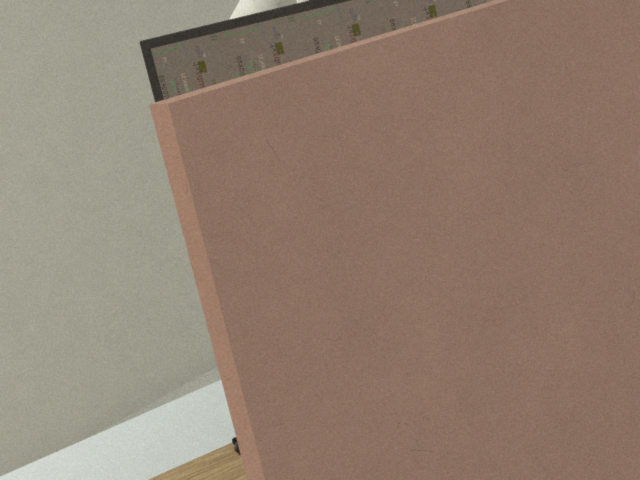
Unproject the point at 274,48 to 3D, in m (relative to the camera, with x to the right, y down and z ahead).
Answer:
(-0.043, -0.183, 1.267)

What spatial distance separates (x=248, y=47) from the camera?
4.147ft

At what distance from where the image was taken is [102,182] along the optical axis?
160.02 inches

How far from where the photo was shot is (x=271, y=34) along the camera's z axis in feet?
4.15

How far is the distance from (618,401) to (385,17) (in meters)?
0.56

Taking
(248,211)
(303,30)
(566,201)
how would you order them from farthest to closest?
(303,30) → (566,201) → (248,211)

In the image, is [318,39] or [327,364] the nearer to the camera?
[327,364]

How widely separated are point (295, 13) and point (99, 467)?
21.72 inches

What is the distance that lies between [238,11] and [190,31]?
1.129 feet

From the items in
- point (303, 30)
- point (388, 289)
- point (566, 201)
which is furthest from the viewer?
point (303, 30)

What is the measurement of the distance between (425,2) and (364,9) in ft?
0.19

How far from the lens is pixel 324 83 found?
691mm

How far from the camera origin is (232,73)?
1267 mm

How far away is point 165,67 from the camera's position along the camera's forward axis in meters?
1.26

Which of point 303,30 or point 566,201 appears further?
point 303,30

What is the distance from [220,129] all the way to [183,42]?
2.028 ft

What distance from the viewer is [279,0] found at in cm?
151.1

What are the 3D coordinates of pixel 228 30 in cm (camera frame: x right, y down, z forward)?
(-8.7, -19.9, 125.9)

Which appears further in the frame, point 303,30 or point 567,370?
point 303,30

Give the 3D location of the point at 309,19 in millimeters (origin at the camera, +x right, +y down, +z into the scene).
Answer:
(-10, -210, 1264)

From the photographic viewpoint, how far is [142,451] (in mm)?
1478

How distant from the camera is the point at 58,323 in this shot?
155.16 inches

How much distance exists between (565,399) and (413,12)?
0.57m
